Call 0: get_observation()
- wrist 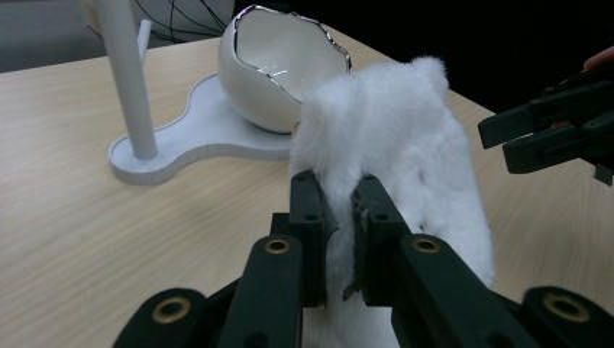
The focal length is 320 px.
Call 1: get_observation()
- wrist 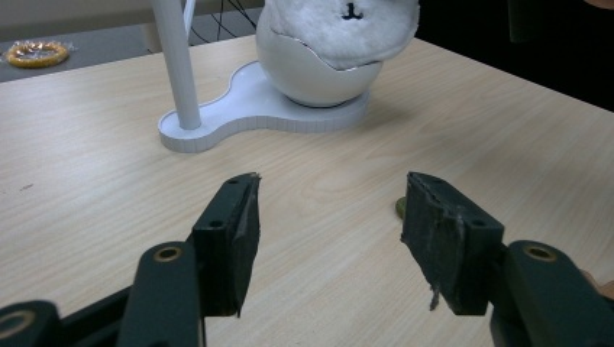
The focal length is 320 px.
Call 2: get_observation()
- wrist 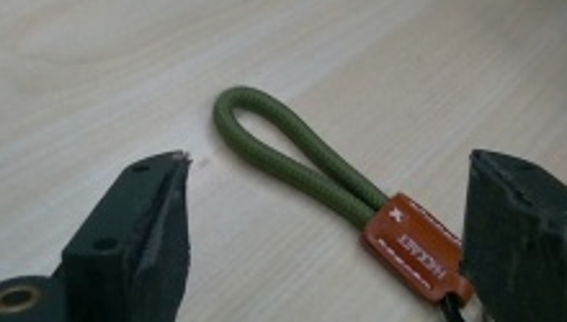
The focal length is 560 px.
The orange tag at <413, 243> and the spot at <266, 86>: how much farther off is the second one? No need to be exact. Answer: 29 mm
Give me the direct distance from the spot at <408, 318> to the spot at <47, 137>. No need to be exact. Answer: 127 mm
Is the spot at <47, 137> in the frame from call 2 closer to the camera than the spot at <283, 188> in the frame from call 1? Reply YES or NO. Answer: YES
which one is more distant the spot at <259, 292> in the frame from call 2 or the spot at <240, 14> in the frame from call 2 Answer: the spot at <240, 14> in the frame from call 2
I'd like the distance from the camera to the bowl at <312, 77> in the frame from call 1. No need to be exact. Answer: 290 mm
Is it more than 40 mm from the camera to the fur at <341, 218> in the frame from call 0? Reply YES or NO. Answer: YES
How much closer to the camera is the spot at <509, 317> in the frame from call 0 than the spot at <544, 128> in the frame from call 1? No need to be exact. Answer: 326 mm
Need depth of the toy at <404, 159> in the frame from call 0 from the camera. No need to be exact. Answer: 141 mm
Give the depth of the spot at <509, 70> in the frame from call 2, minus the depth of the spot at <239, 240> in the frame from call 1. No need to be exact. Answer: 176 mm
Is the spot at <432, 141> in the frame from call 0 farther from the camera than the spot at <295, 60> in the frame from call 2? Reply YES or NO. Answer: NO
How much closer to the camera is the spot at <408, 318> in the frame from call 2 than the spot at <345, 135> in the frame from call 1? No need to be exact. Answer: 153 mm
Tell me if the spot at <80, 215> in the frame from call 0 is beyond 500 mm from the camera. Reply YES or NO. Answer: NO
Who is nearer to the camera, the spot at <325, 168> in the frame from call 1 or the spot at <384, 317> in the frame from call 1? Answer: the spot at <384, 317> in the frame from call 1
